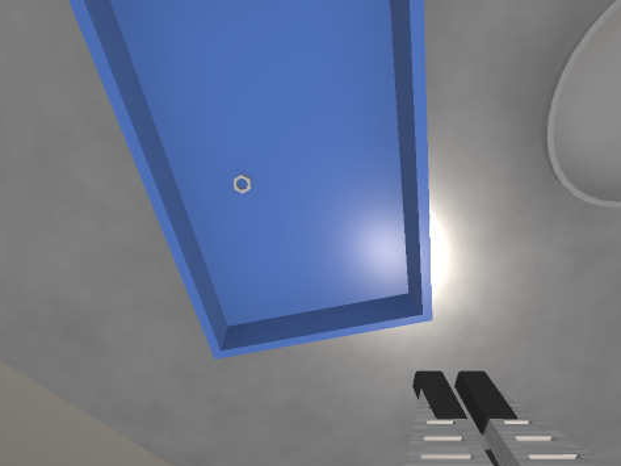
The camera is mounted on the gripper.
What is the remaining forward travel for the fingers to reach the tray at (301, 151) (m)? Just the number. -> 0.117
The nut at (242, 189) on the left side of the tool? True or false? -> True
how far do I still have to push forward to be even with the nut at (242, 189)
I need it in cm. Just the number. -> 11.1
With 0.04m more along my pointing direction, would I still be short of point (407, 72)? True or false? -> True
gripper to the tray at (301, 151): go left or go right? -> left
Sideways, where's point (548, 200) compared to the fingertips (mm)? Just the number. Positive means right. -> +115
